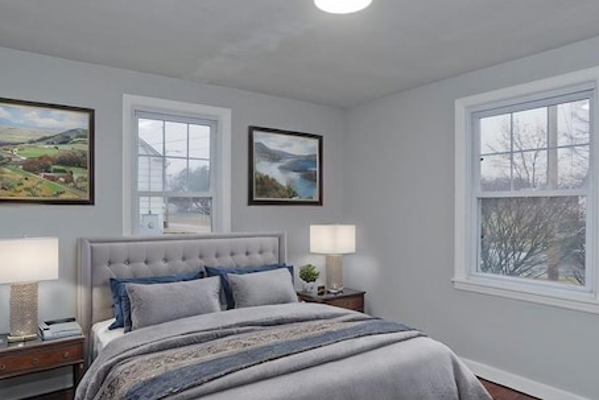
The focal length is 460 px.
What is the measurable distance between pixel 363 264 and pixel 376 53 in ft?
7.81

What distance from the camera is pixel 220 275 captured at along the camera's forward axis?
3785 mm

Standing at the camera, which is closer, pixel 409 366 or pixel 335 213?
pixel 409 366

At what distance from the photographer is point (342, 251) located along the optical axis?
4576 mm

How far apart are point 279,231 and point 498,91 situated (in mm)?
2399

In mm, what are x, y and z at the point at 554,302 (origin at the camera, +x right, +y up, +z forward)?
(1878, -758, 3307)

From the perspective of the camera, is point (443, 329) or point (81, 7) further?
point (443, 329)

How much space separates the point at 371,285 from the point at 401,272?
1.52ft

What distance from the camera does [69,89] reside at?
12.0 ft

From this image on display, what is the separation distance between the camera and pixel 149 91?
4.03 meters

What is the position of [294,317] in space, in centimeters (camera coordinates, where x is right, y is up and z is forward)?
(-3, -80, 311)

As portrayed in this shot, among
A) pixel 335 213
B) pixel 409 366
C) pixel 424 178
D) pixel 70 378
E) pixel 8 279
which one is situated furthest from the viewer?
pixel 335 213

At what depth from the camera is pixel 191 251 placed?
4027 mm

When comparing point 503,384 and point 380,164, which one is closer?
point 503,384

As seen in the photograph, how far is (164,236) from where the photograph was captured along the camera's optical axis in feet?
12.9

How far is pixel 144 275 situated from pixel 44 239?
817 millimetres

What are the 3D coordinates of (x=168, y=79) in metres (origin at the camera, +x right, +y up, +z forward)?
(-1.16, 1.06, 4.12)

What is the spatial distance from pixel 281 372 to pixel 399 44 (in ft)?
7.62

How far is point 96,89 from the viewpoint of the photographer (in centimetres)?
379

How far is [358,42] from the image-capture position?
3.23 meters

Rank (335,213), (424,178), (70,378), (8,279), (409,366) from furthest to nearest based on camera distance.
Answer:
1. (335,213)
2. (424,178)
3. (70,378)
4. (8,279)
5. (409,366)

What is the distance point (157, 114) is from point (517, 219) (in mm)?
3211

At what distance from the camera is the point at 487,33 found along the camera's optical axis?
3055 millimetres
